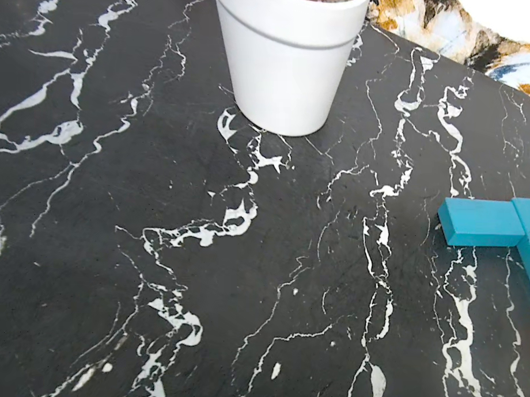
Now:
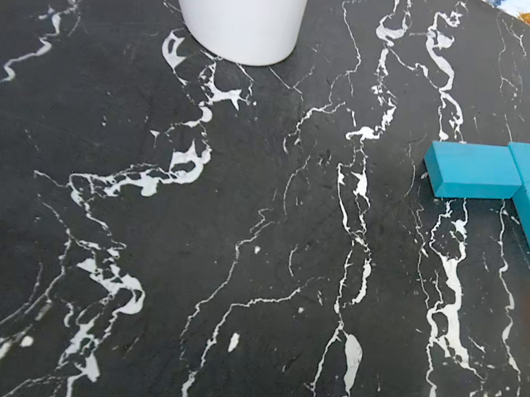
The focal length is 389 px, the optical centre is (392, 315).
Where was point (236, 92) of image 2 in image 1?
[278, 158]
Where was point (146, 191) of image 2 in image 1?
[204, 242]
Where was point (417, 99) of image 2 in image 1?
[431, 161]
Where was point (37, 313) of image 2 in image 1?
[116, 344]
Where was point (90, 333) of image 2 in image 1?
[158, 361]
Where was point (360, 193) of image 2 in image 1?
[382, 242]
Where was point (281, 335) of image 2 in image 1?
[316, 365]
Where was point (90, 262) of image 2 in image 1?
[159, 302]
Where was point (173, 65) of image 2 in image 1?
[226, 137]
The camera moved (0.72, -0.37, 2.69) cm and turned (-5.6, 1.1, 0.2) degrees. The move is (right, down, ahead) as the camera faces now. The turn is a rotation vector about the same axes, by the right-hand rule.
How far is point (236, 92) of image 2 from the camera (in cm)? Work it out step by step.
Match in image 1: (278, 158)
Lens distortion: small, but non-square pixels can throw off triangulation
Depth: about 22.4 cm
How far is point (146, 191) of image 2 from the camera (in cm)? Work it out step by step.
Match in image 1: (204, 242)
Lens distortion: small, but non-square pixels can throw off triangulation
Depth: about 18.5 cm
